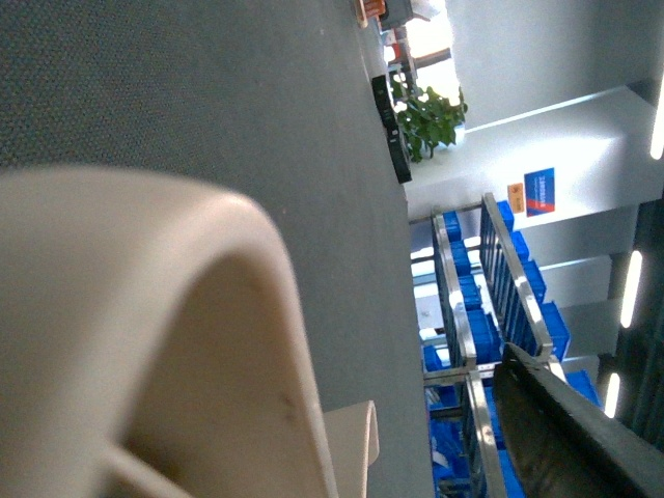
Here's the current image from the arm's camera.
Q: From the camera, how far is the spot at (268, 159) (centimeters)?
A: I'd say 29.2 centimeters.
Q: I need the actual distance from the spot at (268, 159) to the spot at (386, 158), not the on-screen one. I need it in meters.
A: Straight line: 0.792 meters.
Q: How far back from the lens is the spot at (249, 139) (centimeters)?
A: The spot at (249, 139) sits about 26.6 centimeters away.
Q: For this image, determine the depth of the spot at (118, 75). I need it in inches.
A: The camera is 6.3 inches from the spot at (118, 75).
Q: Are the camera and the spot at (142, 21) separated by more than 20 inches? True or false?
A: False
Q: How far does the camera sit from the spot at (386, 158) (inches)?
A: 41.2 inches.
